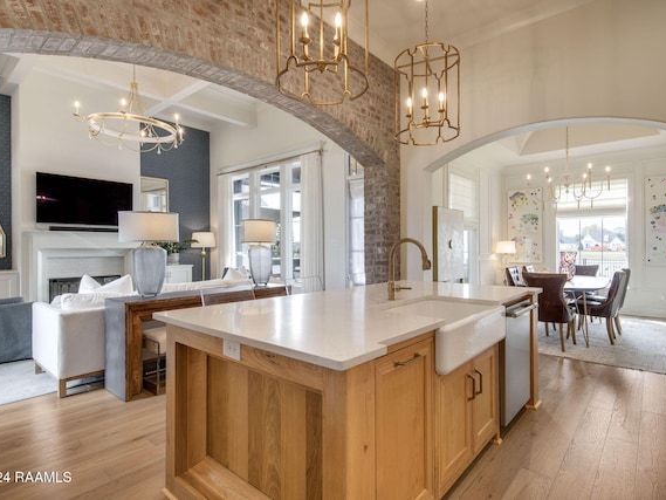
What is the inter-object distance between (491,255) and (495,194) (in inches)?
52.3

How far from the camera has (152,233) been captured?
3275 millimetres

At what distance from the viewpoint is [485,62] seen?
13.6 feet

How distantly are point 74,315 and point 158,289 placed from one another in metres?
0.66

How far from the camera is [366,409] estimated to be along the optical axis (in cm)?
127

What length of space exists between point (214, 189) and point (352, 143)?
5.50 meters

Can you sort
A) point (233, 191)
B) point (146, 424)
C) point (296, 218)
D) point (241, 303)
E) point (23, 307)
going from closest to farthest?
point (241, 303)
point (146, 424)
point (23, 307)
point (296, 218)
point (233, 191)

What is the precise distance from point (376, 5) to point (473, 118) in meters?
1.56

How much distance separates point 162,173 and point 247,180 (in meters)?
1.78

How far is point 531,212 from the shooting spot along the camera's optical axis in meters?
7.91

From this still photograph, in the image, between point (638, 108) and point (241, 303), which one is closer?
point (241, 303)

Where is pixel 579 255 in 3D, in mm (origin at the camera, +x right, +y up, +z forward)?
(4882, -114, 7395)

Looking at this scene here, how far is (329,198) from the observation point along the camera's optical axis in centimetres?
653

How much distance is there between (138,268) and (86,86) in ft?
16.9

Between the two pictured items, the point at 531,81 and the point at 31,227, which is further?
the point at 31,227

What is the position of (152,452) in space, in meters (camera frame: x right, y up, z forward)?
(-1.09, -1.23, 2.34)

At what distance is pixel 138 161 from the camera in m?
7.30

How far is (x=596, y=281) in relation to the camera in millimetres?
5273

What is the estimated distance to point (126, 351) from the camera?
3.09 metres

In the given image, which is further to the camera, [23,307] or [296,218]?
[296,218]

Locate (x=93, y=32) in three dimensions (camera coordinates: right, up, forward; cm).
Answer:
(-140, 127, 226)

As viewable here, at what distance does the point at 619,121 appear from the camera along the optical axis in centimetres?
344

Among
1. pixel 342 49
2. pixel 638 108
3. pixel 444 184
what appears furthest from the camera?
pixel 444 184
